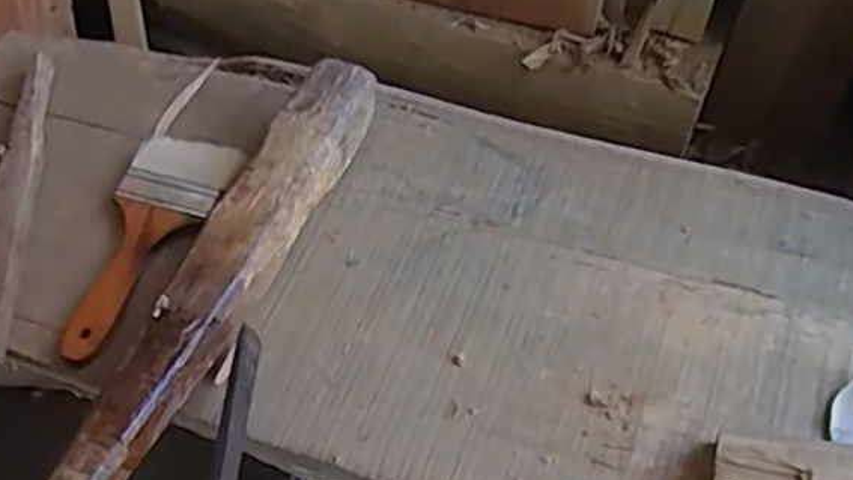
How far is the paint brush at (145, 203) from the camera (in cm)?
58.5
